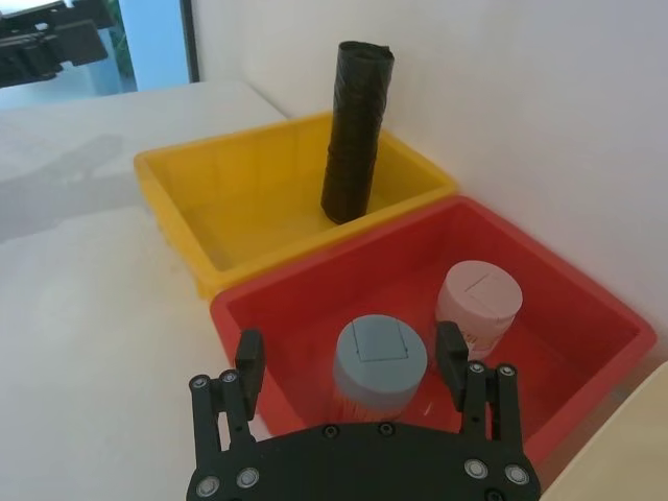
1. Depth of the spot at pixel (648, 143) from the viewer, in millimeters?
Close to 246 mm.
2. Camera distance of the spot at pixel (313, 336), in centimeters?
It's about 31.1 cm away.
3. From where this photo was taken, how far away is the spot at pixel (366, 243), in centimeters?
It's roughly 30.3 cm from the lens.
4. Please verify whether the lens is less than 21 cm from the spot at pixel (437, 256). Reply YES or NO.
NO
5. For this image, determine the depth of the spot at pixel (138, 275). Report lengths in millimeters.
It's roughly 346 mm from the lens.
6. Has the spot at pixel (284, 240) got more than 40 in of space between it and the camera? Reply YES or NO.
NO
